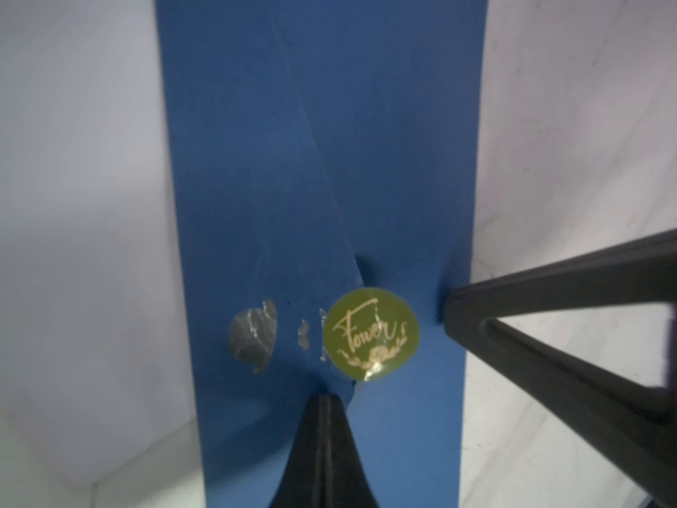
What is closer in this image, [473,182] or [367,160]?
[367,160]

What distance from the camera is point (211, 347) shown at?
0.288 ft

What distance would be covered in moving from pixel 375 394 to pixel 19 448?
109 millimetres

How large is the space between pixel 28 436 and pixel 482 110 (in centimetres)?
18.0

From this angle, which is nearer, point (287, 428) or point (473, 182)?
point (287, 428)

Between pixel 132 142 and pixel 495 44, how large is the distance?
135 mm

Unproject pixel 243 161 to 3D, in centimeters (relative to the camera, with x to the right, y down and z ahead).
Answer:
(-2.8, -2.5, 8.3)

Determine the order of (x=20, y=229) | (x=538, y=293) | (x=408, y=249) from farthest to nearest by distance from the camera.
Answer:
1. (x=408, y=249)
2. (x=538, y=293)
3. (x=20, y=229)

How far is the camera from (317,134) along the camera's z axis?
0.293 feet

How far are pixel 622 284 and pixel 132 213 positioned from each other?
12.7 centimetres

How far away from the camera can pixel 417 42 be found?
10.0cm

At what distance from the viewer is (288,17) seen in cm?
8.1

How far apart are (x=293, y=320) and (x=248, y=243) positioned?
2.8 cm

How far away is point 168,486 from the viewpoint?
0.090 meters

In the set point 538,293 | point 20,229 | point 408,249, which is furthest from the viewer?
point 408,249

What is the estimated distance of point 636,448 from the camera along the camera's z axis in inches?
3.05

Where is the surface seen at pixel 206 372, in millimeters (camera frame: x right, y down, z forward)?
(-41, 35, 88)

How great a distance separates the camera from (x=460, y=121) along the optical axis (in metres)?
0.113

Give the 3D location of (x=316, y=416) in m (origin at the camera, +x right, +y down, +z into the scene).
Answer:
(-0.007, 0.044, 0.083)

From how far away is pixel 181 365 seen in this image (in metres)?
0.087

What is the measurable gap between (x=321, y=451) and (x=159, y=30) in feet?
0.356

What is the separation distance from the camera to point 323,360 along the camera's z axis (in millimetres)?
100
